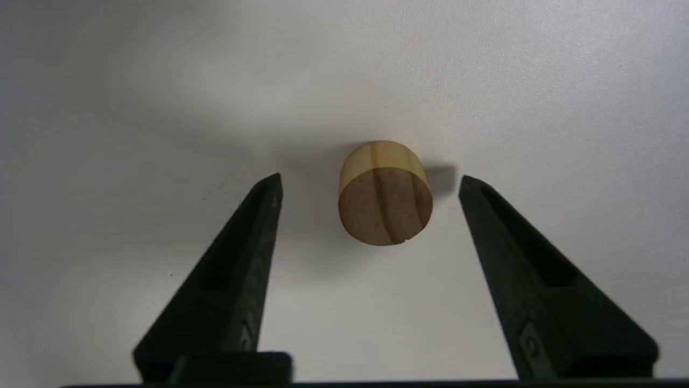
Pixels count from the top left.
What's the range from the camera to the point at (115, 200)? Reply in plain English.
14.3 cm from the camera.

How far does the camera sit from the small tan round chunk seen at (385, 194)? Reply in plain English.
11.3 cm or so.

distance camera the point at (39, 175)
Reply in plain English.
13.8 cm or so.

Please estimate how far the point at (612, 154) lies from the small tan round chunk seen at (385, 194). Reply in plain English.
The distance is about 8.6 cm.

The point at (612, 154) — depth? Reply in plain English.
Somewhere near 12.4 cm.

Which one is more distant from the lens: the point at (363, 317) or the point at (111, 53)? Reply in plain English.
The point at (363, 317) is the farther one.

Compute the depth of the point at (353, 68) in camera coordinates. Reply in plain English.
About 11.2 cm.

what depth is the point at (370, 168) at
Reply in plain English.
It's about 11.0 cm away.

